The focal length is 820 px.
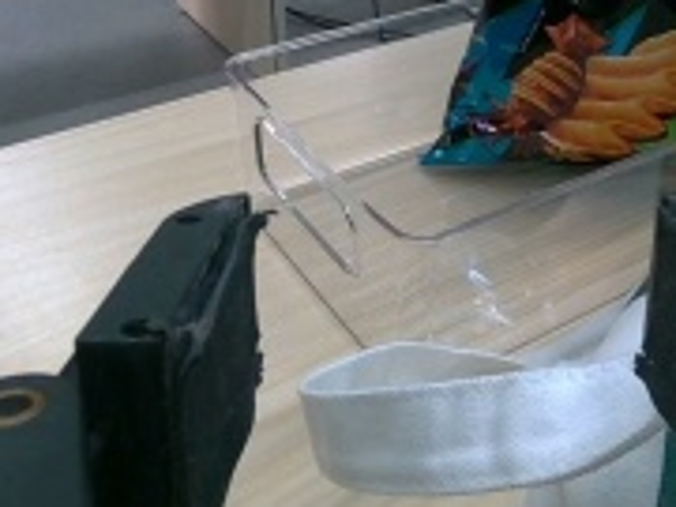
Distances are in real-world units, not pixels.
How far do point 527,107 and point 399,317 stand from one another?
12.9cm

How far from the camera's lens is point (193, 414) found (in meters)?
0.077

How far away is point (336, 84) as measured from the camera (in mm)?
413

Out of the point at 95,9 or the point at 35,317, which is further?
the point at 95,9

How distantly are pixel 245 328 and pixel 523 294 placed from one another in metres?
0.270

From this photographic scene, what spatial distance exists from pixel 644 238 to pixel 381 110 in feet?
0.494

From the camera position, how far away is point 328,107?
1.390ft

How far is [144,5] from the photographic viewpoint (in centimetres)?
216.9

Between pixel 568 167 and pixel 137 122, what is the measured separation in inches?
9.51

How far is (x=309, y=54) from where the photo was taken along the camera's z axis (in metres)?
0.388

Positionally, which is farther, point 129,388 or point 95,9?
point 95,9

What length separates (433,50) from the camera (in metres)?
0.421

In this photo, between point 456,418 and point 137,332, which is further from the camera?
point 456,418

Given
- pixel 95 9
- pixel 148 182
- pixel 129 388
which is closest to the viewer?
pixel 129 388

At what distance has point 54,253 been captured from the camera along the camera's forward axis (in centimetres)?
37.7

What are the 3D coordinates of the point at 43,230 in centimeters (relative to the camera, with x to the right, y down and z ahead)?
(-13.7, -1.1, 39.0)

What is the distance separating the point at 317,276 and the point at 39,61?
5.734ft

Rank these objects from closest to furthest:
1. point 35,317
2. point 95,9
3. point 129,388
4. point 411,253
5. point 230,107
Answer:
point 129,388, point 411,253, point 35,317, point 230,107, point 95,9

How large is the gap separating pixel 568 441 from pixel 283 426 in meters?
0.157

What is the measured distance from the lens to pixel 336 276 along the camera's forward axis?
0.355 m

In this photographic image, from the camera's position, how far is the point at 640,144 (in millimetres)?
387

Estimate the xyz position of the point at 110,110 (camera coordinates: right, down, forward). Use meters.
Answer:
(-0.472, -0.301, 1.725)

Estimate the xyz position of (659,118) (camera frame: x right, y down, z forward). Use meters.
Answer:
(0.152, -0.064, 0.375)
